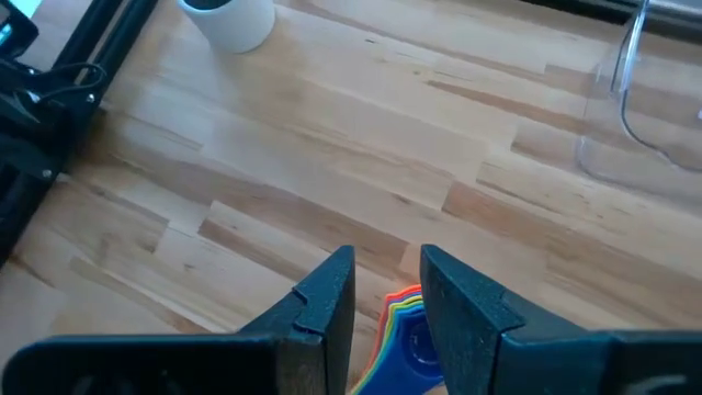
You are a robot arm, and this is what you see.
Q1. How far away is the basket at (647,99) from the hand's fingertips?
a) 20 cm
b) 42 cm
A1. b

